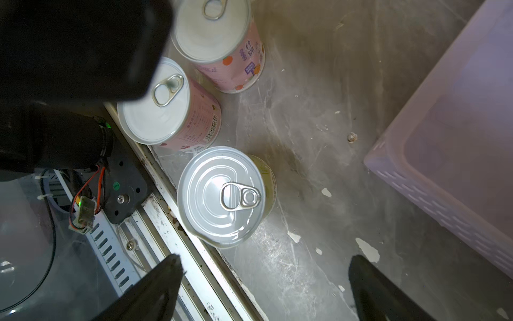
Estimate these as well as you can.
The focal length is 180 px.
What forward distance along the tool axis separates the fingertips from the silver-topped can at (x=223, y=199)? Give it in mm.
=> 52 millimetres
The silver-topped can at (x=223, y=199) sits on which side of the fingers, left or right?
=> left
